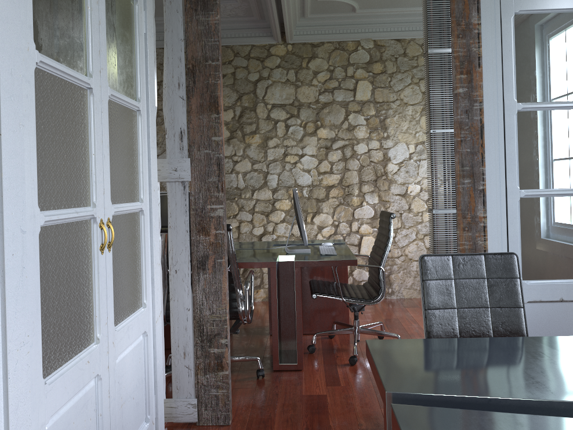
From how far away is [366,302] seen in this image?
362cm

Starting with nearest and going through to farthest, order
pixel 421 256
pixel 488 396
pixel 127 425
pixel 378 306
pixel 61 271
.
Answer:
pixel 488 396, pixel 61 271, pixel 127 425, pixel 421 256, pixel 378 306

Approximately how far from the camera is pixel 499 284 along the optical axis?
2225mm

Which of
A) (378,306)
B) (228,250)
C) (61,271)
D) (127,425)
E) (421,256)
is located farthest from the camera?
(378,306)

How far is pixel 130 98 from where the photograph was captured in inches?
83.0

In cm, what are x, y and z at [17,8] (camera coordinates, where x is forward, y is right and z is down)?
(123, -66, -50)

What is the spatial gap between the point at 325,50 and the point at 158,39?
181cm

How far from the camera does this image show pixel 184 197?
269 cm

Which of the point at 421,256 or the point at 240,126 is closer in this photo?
the point at 421,256

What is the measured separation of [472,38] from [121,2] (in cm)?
166

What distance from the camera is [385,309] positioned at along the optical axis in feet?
16.8

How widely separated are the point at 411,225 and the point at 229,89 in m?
2.45

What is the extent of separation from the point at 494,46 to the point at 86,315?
7.20ft

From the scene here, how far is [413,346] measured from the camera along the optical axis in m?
1.83

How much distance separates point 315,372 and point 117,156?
2130mm

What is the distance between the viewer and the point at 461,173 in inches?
99.7

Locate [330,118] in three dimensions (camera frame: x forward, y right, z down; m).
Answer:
(5.47, 0.48, -1.04)

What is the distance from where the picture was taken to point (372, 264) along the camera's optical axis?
3.92 meters

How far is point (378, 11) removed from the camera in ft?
16.7

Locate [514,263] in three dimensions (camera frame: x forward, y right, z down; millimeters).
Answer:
(2231, 984, 207)

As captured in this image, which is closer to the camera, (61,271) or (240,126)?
(61,271)

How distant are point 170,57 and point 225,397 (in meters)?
1.80

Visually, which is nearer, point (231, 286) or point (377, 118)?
point (231, 286)
